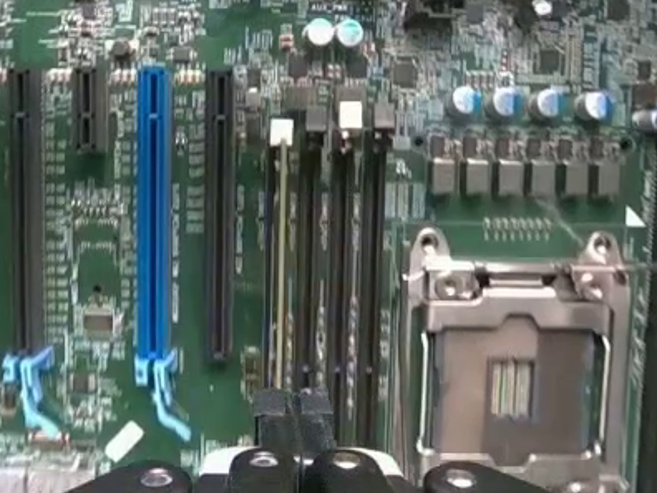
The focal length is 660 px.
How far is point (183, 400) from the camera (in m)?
0.213
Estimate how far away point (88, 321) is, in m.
0.211
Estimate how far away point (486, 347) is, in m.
0.208
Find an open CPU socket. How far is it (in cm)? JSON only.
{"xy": [518, 366], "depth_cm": 20.9}
